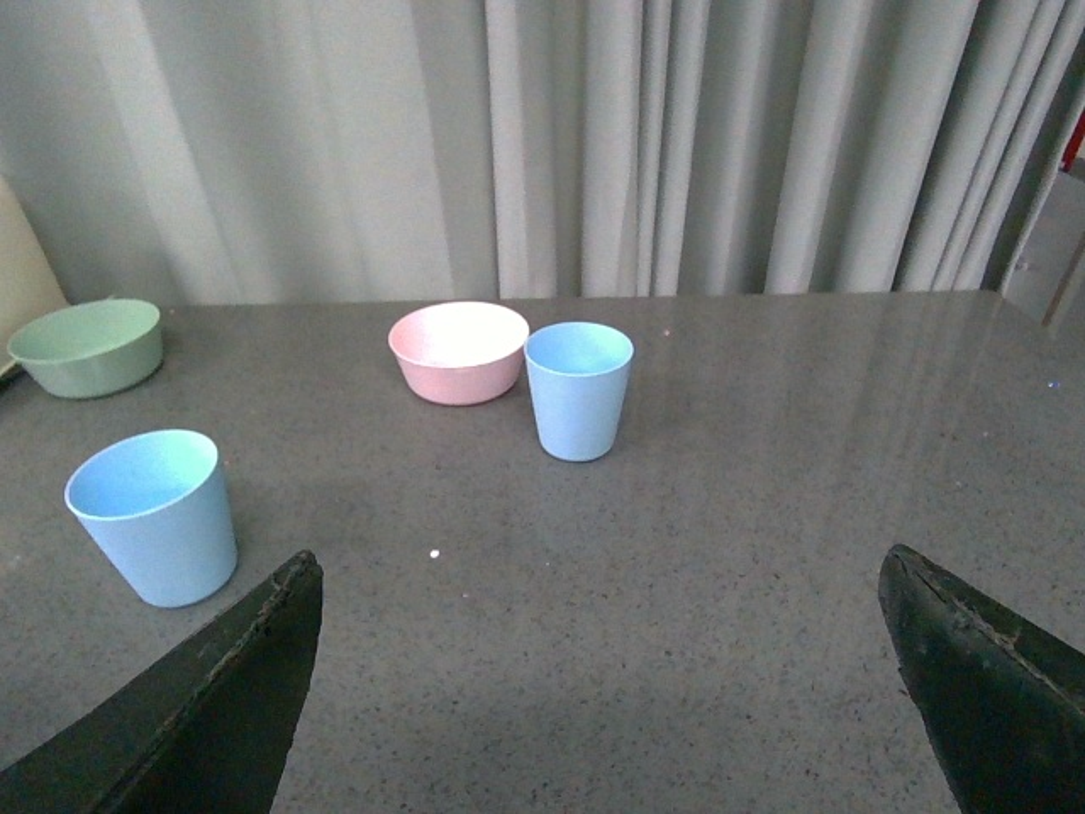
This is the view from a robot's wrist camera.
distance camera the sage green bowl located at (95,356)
about 0.570 m

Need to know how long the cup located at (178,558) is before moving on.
about 0.102 m

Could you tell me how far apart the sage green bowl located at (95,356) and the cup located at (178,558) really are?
about 0.301 m

